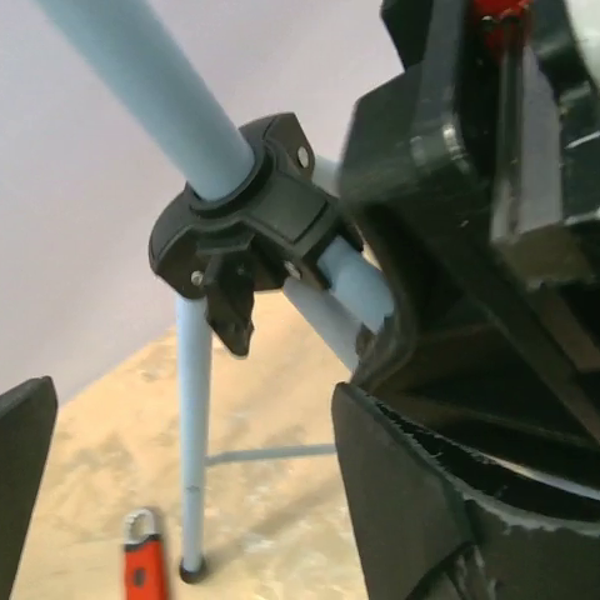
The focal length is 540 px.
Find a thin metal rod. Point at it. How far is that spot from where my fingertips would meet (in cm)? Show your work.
Where the fingertips would meet: at (193, 391), depth ≈ 14.8 cm
Thin metal rod: at (115, 31), depth ≈ 11.4 cm
Forward = object depth - fingertip depth = 11.4 - 14.8 = -3.4 cm
Right of the fingertips ≈ -1.5 cm
Down from the fingertips ≈ -8.2 cm
Total distance = √(forward² + right² + down²) = √((-3.4)² + (-1.5)² + (-8.2)²) = 9.0 cm
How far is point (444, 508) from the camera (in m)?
0.077
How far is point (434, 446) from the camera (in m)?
0.096
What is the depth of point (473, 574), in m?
0.069
